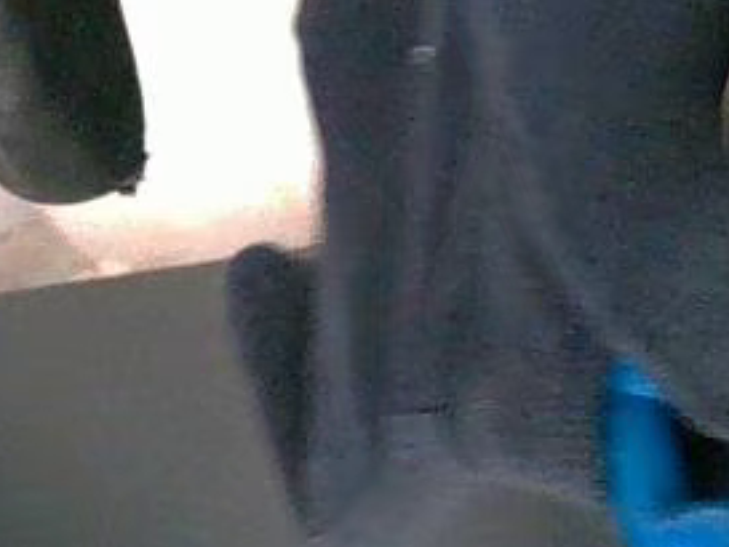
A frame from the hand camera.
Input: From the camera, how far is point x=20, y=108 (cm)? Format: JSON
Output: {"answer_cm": 7.6}
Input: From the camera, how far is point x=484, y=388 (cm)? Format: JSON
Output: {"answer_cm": 11.7}
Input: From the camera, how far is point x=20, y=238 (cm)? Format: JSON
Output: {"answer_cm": 116.0}
